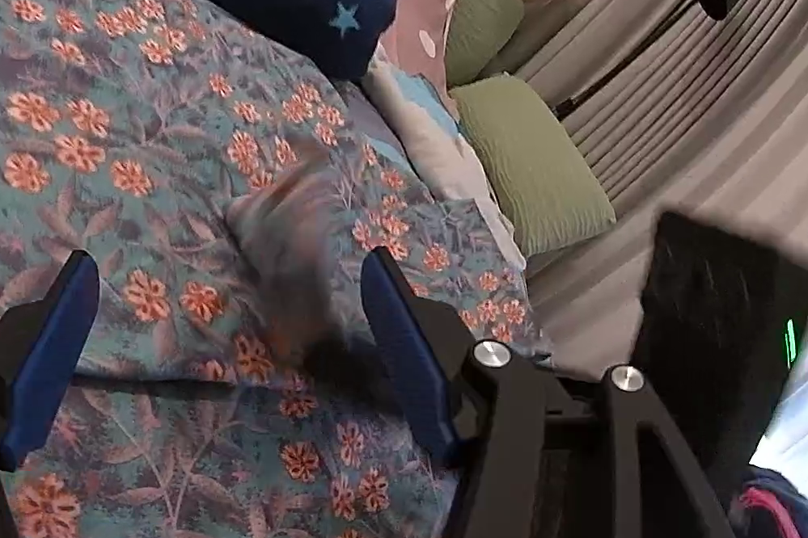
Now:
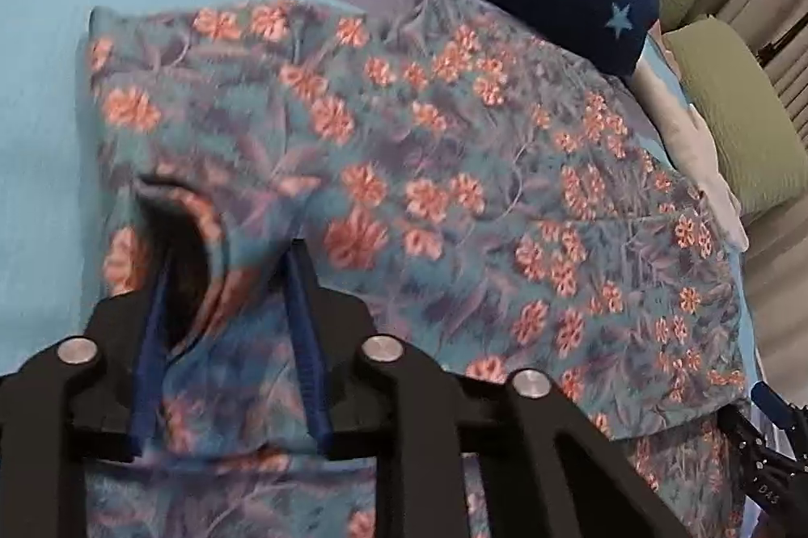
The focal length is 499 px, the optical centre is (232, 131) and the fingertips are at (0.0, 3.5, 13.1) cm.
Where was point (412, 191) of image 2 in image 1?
[16, 100]
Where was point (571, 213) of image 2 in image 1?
[235, 168]
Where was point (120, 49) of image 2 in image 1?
out of view
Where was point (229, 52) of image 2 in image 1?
out of view
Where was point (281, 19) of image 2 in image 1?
out of view
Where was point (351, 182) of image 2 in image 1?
out of view
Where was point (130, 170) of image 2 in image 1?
out of view
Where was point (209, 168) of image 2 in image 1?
out of view
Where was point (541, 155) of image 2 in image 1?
[207, 114]
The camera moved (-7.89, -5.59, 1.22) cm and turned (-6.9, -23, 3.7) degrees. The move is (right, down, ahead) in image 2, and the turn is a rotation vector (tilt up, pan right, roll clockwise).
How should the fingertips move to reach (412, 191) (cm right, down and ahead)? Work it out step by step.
Same point in image 1: (16, 100)
Lens distortion: too large to triangulate
Estimated depth ≈ 18.6 cm
Right of the camera ≈ 7.0 cm
Down from the camera ≈ 2.4 cm
From the fingertips = (right, down, depth) - fingertips = (7.0, 2.4, 18.6) - (0.0, 3.5, 13.1) = (7.0, -1.1, 5.5) cm
If I closed now, would that point be between the fingertips? no
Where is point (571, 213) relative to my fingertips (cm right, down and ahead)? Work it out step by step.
Same point in image 1: (235, 168)
Lens distortion: too large to triangulate
Estimated depth ≈ 21.5 cm
Right of the camera ≈ 17.8 cm
Down from the camera ≈ 4.3 cm
From the fingertips = (right, down, depth) - fingertips = (17.8, 4.3, 21.5) - (0.0, 3.5, 13.1) = (17.8, 0.8, 8.4) cm
If I closed now, would that point be between the fingertips? no
